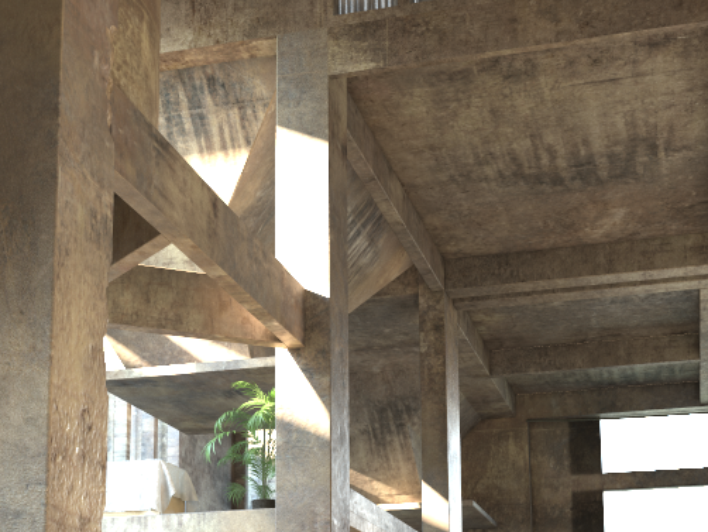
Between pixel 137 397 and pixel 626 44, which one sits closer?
pixel 626 44

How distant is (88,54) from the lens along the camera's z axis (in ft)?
23.4

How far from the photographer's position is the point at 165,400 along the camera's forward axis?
56.6 feet

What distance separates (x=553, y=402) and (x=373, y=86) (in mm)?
15063

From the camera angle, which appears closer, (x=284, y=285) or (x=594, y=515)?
(x=284, y=285)

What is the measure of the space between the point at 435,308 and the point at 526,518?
9402 mm

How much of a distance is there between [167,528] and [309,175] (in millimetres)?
4188

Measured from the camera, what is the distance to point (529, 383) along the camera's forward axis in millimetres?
28545

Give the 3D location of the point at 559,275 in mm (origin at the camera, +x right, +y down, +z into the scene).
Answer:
(3359, 169, 20602)

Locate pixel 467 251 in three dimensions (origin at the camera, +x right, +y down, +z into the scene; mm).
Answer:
(1879, -215, 20931)

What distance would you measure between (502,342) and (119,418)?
31.6ft

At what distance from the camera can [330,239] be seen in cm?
1378

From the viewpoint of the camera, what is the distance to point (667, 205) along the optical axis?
19184 mm

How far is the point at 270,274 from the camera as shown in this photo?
1251 centimetres

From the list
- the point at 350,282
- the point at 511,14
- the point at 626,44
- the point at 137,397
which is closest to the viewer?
the point at 511,14

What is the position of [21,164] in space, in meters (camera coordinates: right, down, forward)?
(-1.71, -0.50, 6.66)

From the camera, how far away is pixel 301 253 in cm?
1378

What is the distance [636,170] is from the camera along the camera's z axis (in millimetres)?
18047

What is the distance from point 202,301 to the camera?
1306 centimetres

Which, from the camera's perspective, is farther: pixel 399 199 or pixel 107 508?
pixel 399 199

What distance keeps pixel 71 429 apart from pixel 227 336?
6725 mm

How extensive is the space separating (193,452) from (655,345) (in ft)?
32.3

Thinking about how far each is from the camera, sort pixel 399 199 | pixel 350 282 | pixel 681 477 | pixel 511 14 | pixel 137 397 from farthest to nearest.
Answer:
1. pixel 681 477
2. pixel 350 282
3. pixel 399 199
4. pixel 137 397
5. pixel 511 14
